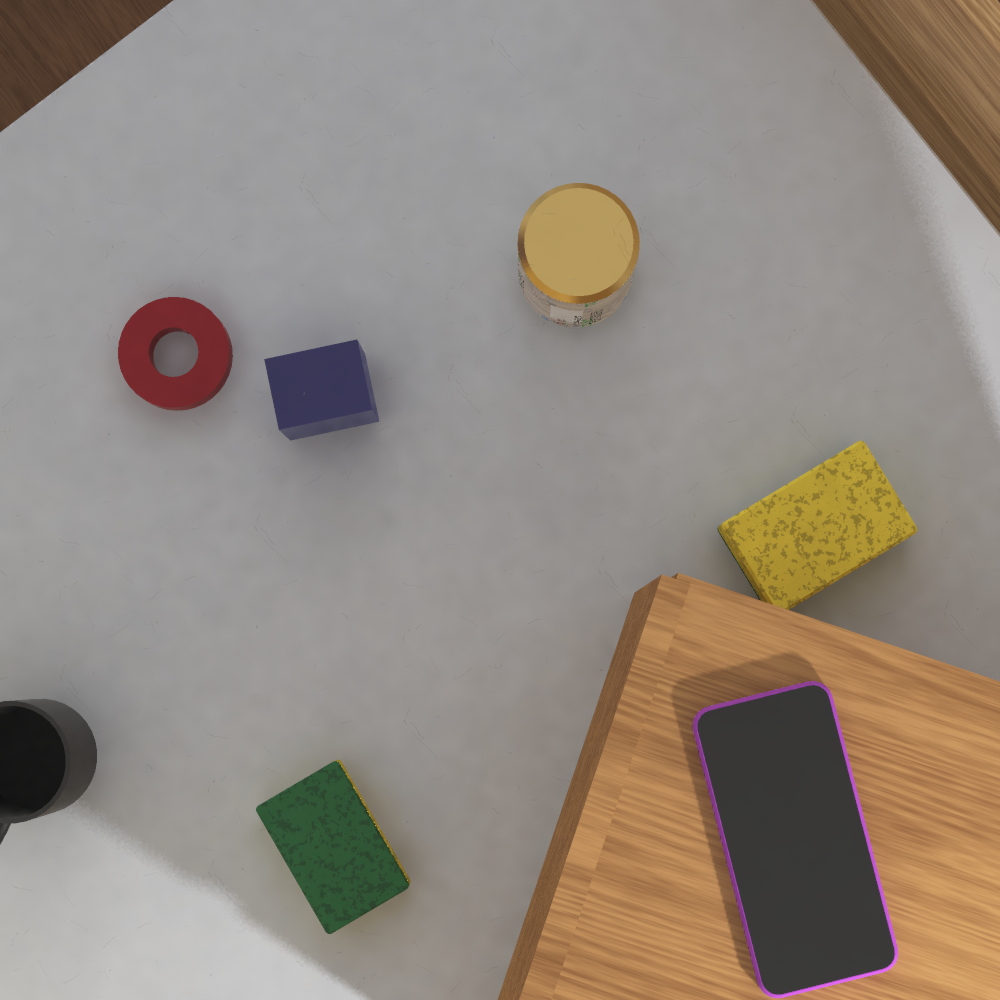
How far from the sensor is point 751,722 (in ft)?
3.923

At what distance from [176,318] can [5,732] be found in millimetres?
287

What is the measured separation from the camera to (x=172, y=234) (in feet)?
5.072

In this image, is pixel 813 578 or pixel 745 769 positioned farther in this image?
pixel 813 578

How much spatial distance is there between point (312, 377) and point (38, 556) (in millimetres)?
224

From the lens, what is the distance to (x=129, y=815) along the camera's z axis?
4.988 feet

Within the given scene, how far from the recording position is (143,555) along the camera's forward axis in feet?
5.025

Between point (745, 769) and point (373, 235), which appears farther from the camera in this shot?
point (373, 235)

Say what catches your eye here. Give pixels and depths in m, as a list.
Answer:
- sponge (333, 846): 1.491 m

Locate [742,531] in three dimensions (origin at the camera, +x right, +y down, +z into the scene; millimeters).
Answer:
(152, 20, 1487)

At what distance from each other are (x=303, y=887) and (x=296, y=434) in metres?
0.286

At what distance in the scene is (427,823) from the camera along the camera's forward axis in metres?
1.518

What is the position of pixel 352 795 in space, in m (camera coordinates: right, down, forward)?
(-0.093, 0.186, 1.493)

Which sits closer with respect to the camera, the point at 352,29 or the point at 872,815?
the point at 872,815

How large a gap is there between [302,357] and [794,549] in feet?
1.082

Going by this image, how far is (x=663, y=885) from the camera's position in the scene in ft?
3.933

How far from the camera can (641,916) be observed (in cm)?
119.8

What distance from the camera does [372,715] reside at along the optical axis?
1.523 metres
